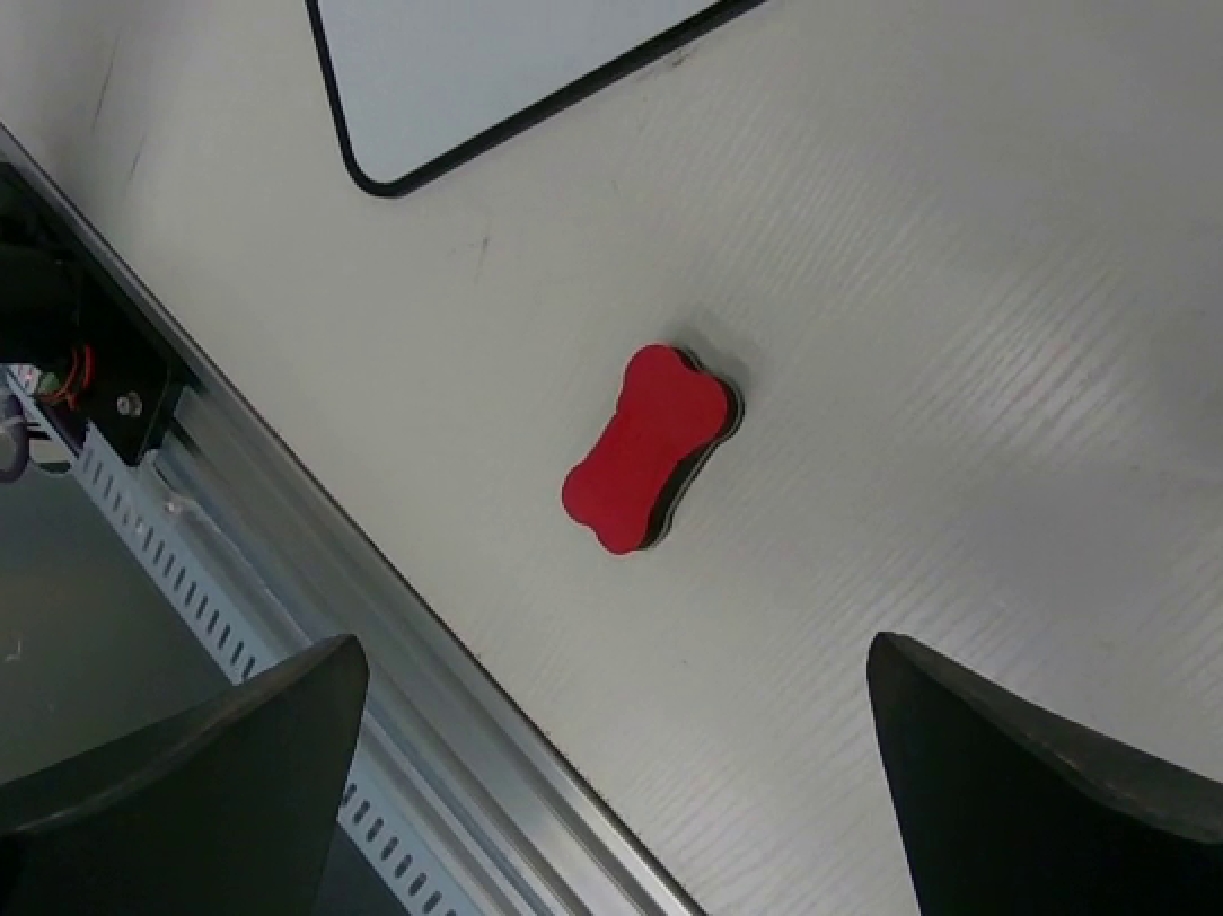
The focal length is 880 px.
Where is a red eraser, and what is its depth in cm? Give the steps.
Location: (675, 411)
Endpoints: (592, 528), (701, 368)
Size in pixels = sqrt((701 - 592)^2 + (528 - 368)^2) = 194 px
Actual size ≈ 6.9 cm
Distance = focal length * actual size / size in pixels = 880 * 6.9 / 194 = 31.3 cm
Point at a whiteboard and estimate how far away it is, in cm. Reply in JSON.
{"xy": [434, 80], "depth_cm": 34.4}
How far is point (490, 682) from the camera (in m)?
0.375
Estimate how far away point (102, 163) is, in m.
0.463
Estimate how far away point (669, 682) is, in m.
0.330
